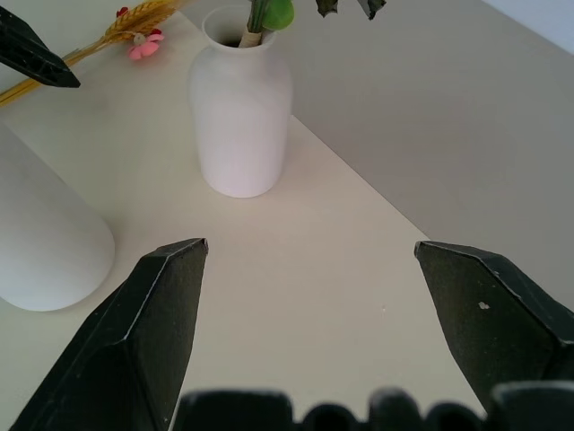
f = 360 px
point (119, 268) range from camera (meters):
0.280
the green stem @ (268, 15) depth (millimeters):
202
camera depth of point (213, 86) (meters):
0.232
